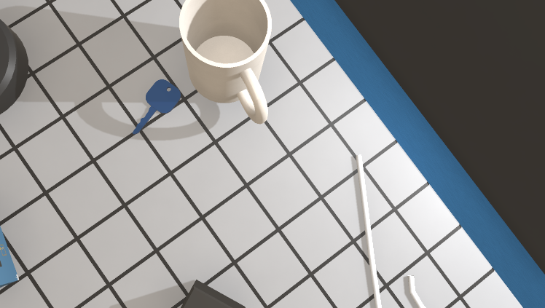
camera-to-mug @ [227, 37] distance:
0.450 metres
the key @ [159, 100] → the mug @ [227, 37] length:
0.087 metres
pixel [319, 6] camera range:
1.116 metres
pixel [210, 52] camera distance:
0.447 metres
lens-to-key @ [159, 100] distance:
0.436 metres
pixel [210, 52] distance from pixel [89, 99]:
0.118 metres
